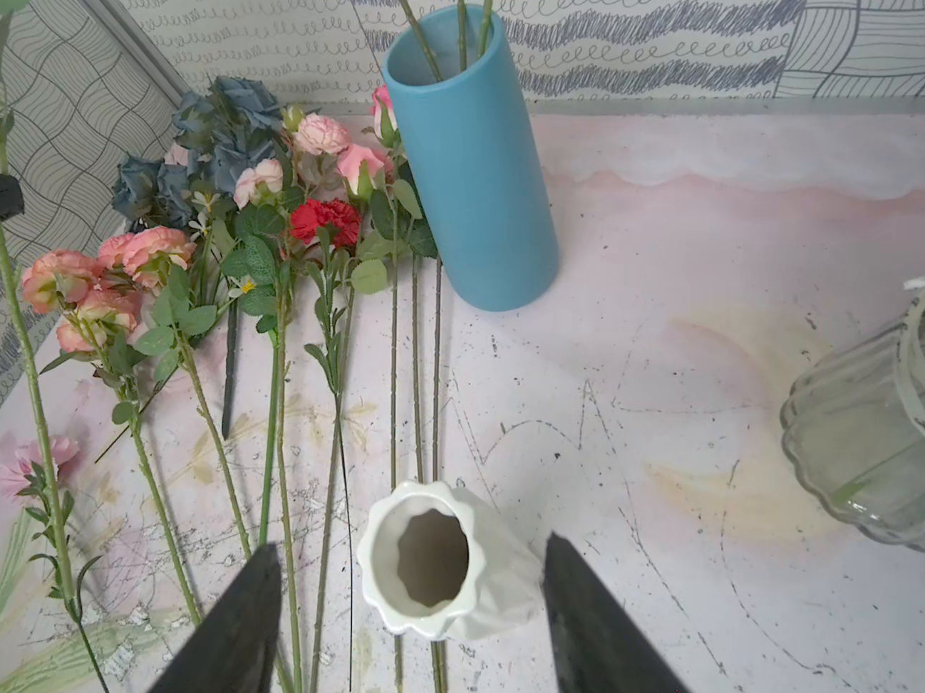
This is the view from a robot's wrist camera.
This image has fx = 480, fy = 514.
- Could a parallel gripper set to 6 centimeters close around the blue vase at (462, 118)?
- No.
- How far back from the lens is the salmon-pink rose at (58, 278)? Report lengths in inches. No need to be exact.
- 20 inches.
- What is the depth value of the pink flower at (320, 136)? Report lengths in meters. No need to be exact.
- 0.50 meters.
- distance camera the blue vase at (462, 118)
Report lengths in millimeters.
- 264 millimeters.
